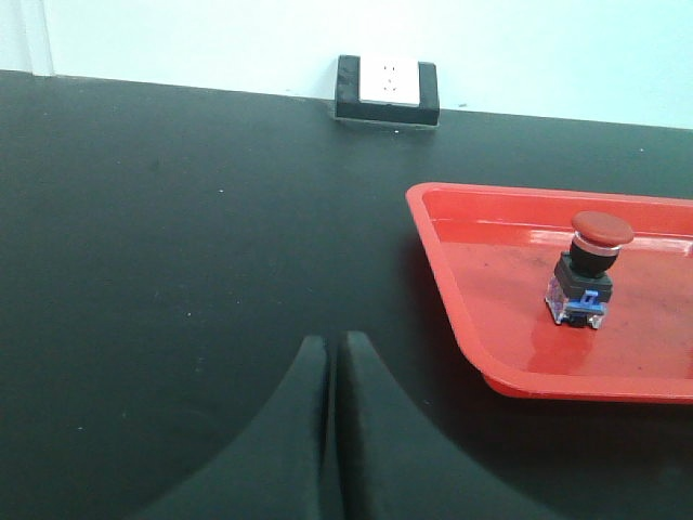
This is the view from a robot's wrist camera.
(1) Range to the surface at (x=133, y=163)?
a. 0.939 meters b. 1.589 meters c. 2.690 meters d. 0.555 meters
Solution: d
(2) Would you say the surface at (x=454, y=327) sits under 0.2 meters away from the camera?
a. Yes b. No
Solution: b
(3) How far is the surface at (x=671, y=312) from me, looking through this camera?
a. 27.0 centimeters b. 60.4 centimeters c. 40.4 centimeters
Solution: c
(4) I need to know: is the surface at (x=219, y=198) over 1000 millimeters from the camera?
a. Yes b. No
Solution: b
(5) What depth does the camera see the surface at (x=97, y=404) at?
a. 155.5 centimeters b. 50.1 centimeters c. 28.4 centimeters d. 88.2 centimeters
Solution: c
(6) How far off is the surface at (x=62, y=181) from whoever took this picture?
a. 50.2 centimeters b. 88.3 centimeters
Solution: a
